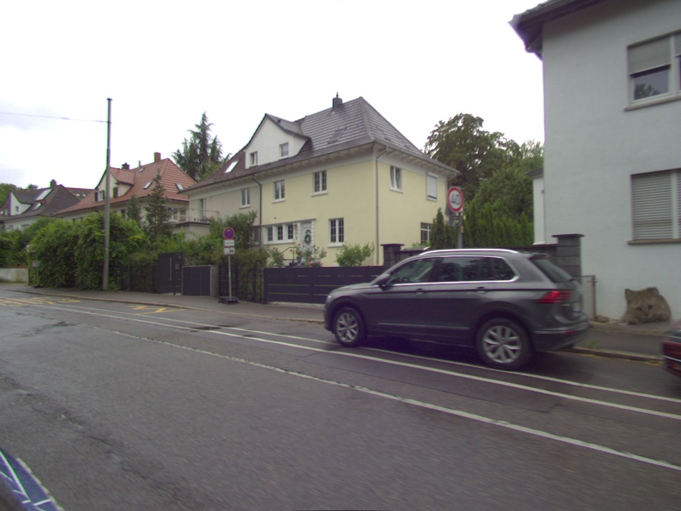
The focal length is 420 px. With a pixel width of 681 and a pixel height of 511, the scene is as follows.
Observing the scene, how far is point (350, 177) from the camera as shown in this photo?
23.1 m

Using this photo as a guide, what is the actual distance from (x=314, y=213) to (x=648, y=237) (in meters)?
17.7

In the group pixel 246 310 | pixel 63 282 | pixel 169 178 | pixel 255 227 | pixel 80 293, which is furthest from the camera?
pixel 169 178

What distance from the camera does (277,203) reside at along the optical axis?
27.1 meters

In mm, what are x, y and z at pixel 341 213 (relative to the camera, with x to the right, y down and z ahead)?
(34, -2256, 23547)

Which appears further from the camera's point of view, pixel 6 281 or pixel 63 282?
pixel 6 281

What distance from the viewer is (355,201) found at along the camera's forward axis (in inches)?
901

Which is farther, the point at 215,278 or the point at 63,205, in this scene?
the point at 63,205

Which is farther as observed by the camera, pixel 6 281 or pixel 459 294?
pixel 6 281

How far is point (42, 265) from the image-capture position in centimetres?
2549

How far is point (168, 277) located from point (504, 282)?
16131 mm

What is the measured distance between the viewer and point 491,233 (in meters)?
16.5

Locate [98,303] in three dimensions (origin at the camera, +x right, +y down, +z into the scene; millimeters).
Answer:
(-10058, 1930, 17784)

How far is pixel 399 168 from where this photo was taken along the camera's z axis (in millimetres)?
24016

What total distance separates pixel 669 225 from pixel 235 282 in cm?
1325

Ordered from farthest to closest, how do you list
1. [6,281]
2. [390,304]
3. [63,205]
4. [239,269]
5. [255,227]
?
1. [63,205]
2. [6,281]
3. [255,227]
4. [239,269]
5. [390,304]

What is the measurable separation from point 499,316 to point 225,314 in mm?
9324

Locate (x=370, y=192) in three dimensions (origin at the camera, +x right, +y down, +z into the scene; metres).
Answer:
(1.55, -3.21, 22.20)

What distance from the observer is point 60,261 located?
2420 cm

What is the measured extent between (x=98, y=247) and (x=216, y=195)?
11.6 m

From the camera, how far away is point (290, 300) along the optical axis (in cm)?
1407

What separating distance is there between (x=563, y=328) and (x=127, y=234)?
22.7 m

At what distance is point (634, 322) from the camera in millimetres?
9284
